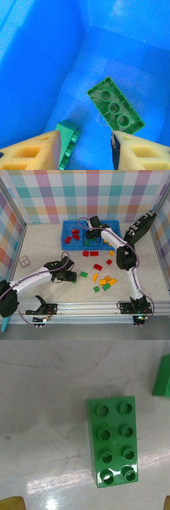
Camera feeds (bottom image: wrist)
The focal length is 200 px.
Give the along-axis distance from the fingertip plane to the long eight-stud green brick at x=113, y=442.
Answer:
approx. 53 mm
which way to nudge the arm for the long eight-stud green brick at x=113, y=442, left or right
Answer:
right
